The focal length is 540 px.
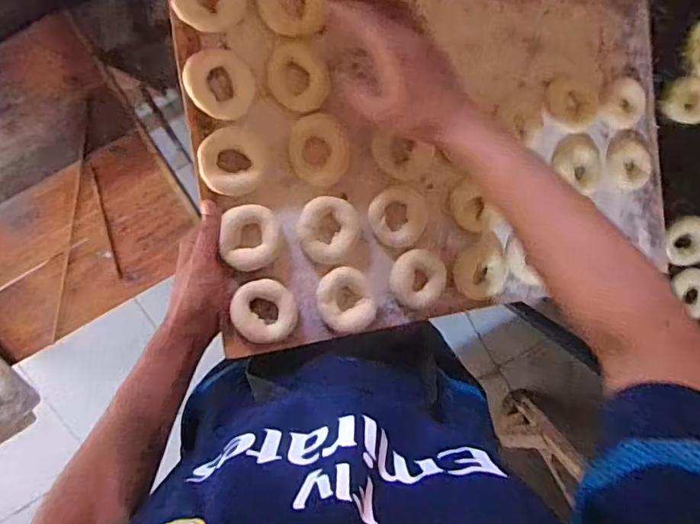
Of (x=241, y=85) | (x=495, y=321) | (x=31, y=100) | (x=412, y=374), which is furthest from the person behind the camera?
(x=495, y=321)

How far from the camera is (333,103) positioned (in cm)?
58.9

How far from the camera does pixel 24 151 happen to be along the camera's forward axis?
2.905 ft

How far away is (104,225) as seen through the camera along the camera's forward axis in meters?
0.916

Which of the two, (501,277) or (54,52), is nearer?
(501,277)

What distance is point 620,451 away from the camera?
0.370 meters

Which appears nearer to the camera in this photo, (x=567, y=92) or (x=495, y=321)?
(x=567, y=92)

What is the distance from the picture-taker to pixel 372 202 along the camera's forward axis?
0.614m

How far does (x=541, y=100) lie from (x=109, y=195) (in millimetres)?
685

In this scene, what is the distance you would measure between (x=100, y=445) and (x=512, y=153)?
18.63 inches

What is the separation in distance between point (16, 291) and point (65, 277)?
0.269ft

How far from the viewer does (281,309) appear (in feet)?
1.925

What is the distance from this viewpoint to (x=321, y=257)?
0.604 metres

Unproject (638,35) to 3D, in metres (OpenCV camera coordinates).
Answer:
(0.381, -0.299, 0.717)

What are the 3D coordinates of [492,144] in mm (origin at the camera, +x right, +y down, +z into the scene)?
(133, -110, 510)

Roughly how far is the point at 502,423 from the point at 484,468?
1.320 meters

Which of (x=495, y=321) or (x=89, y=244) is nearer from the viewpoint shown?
(x=89, y=244)

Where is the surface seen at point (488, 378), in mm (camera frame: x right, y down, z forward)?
(432, 365, 1697)

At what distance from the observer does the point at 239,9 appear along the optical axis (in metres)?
0.560

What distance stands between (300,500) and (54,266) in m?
0.748

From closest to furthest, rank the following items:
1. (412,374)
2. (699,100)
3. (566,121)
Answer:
(412,374), (566,121), (699,100)

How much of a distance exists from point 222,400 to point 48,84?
606 mm

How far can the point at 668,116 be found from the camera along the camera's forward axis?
0.788 metres
